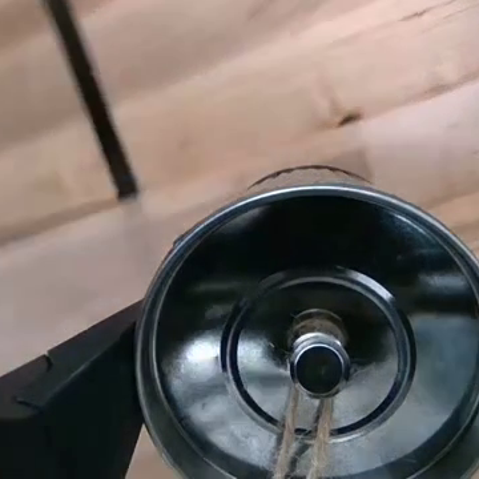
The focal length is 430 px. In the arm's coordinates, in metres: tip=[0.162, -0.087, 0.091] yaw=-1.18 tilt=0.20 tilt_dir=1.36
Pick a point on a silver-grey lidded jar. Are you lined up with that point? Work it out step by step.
Silver-grey lidded jar: at (318, 331)
Spot straight below the gripper: (317, 313)
Gap right in the picture: about 0.002 m
Gap up in the picture: about 0.008 m, ignoring height (the point only appears below the landing spot because of the viewpoint)
Picture right, in the arm's axes = (cos(yaw), sin(yaw)) = (cos(-1.18), sin(-1.18)) = (0.381, -0.925)
Picture up, in the arm's axes = (-sin(yaw), cos(yaw)) = (0.925, 0.381)
Move = gap right * picture right + gap up * picture up = 0.002 * (0.381, -0.925) + 0.008 * (0.925, 0.381) = (0.008, 0.001) m
New position = tip + move = (0.162, -0.087) + (0.008, 0.001) = (0.170, -0.086) m
Length of the move = sqrt(0.008^2 + 0.001^2) = 0.008 m
Lined up (within 0.02 m)? 0.008 < 0.02, so yes
